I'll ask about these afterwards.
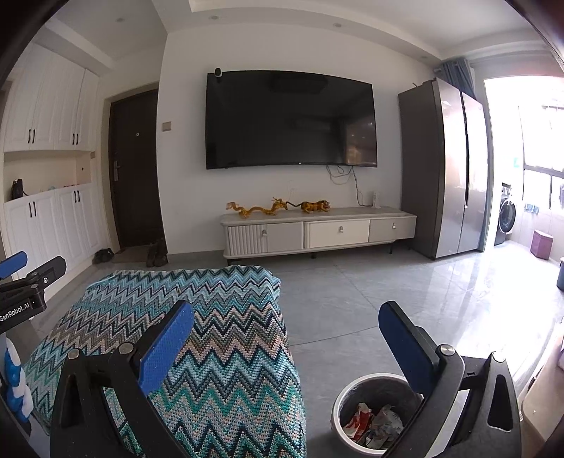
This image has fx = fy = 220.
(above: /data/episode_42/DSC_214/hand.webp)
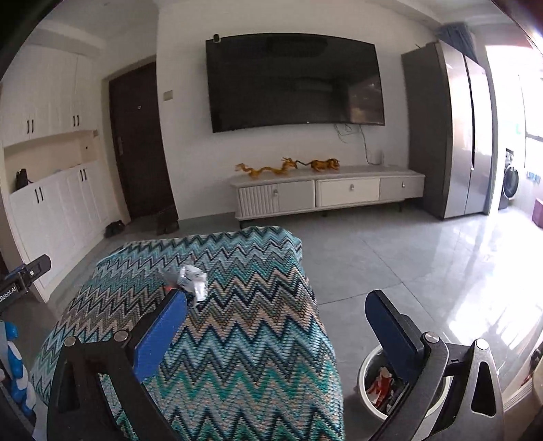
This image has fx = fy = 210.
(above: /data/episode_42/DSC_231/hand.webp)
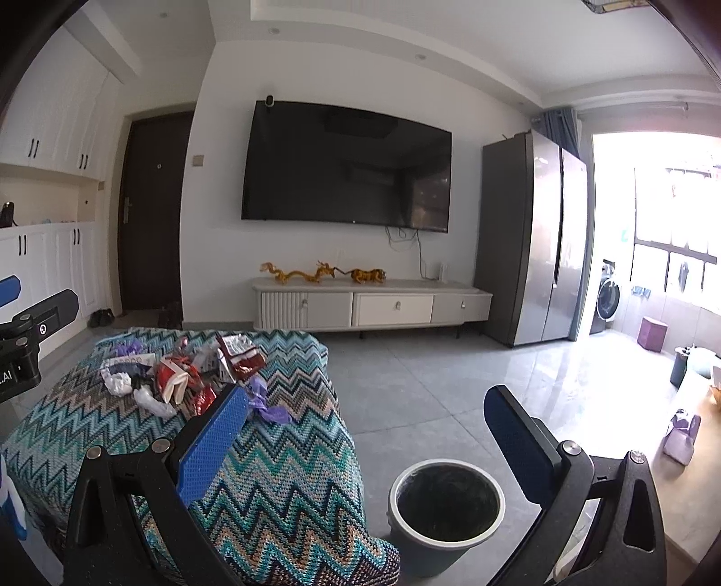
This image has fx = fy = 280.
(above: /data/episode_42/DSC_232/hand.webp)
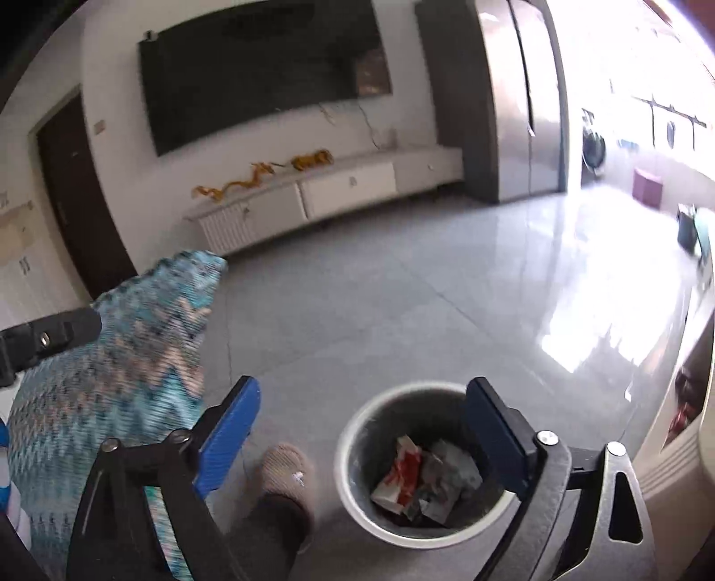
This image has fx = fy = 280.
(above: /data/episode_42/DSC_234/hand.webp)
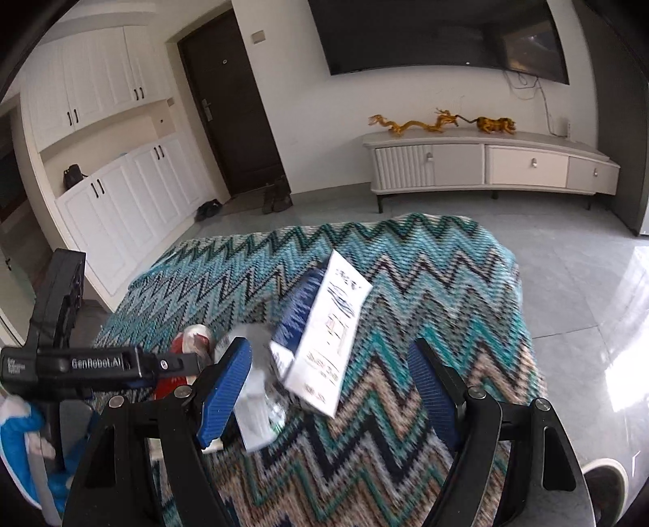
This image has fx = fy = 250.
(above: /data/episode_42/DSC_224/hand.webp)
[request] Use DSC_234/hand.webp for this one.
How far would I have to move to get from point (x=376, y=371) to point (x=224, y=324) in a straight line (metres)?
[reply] 0.69
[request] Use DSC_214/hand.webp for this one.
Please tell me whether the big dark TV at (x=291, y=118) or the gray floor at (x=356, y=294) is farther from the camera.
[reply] big dark TV
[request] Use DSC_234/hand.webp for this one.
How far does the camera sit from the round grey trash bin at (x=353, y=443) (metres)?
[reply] 0.35
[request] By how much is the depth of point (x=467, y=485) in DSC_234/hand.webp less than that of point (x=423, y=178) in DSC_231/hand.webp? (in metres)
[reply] 1.29
